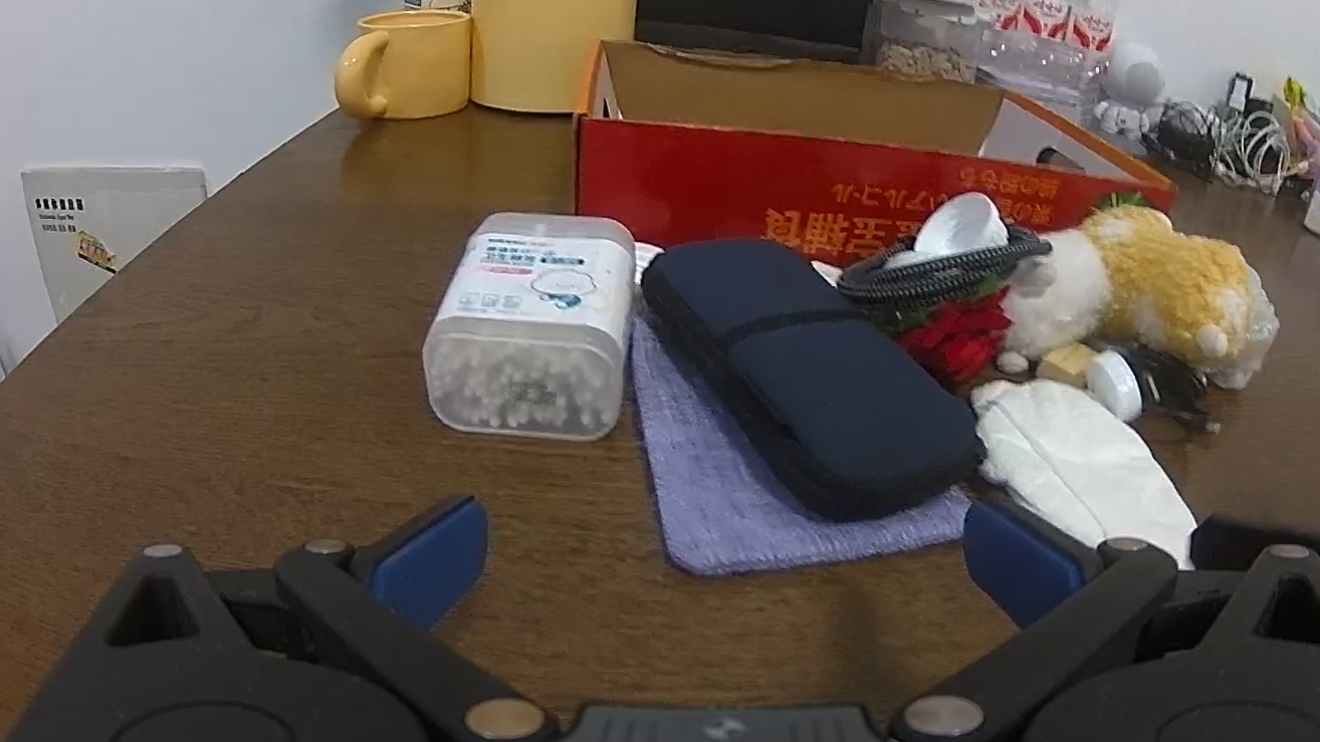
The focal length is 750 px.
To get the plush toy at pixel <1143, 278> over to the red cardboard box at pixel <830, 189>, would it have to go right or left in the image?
Left.

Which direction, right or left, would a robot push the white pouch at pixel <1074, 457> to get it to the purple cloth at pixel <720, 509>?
Left.

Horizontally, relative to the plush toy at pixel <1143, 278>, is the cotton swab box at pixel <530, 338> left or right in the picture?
Left.

